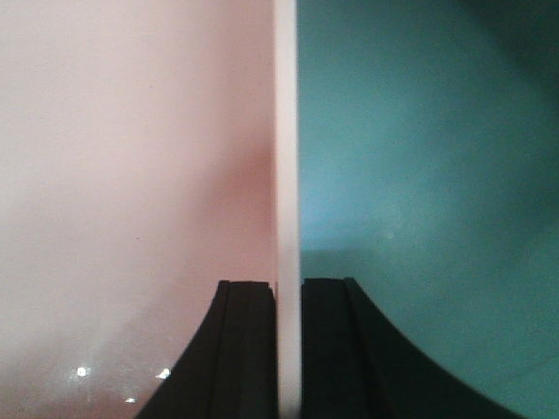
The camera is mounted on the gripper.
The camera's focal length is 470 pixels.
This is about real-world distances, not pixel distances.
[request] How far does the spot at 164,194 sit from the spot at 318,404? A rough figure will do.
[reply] About 137 mm.
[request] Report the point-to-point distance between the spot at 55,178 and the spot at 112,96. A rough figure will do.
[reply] approx 41 mm
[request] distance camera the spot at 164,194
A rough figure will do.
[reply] Around 197 mm.
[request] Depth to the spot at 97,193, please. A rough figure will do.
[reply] The depth is 195 mm.
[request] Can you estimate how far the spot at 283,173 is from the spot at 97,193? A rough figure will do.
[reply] The distance is about 106 mm.
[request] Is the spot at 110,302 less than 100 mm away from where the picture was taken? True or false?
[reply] false
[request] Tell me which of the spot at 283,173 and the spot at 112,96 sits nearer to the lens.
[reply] Should be the spot at 283,173.
